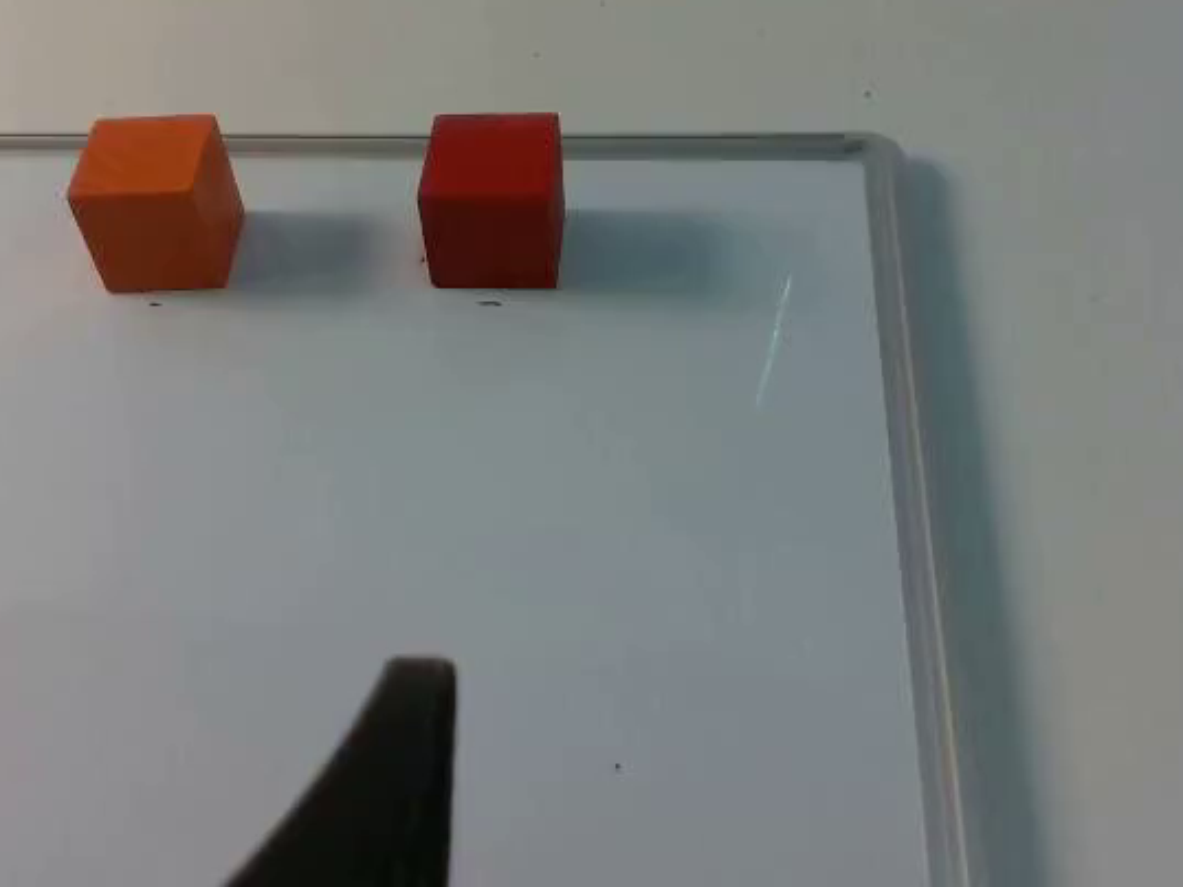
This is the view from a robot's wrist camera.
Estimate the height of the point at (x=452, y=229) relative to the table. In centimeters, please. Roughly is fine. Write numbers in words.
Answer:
four centimetres
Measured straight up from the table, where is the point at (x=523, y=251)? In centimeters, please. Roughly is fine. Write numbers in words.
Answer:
three centimetres
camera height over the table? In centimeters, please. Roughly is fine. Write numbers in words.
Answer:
thirty-seven centimetres
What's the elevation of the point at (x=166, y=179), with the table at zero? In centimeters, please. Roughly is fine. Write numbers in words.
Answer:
six centimetres
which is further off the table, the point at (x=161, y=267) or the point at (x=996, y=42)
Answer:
the point at (x=161, y=267)
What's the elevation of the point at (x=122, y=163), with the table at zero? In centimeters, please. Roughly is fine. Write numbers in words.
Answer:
six centimetres
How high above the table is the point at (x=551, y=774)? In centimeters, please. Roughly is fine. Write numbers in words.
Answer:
zero centimetres
